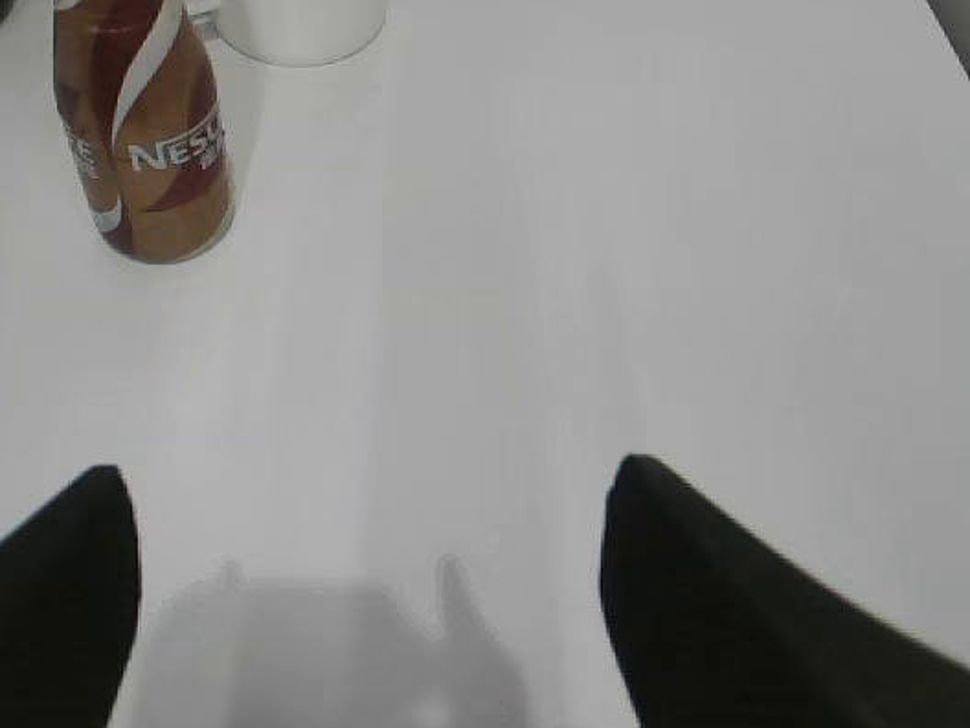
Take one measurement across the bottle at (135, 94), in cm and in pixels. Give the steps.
Real size ~ 5.2 cm
Edges: (57, 107), (213, 82)
Size in pixels = sqrt((213 - 57)**2 + (107 - 82)**2) = 158 px
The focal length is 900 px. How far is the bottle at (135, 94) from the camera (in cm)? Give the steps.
Distance = focal length * real size / size in pixels = 900 * 5.2 / 158 = 29.6 cm
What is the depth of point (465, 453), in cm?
31.0
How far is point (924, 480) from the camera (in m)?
0.309
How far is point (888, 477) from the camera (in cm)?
30.9
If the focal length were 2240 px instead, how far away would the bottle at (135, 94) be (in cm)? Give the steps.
Distance = focal length * real size / size in pixels = 2240 * 5.2 / 158 = 73.7 cm
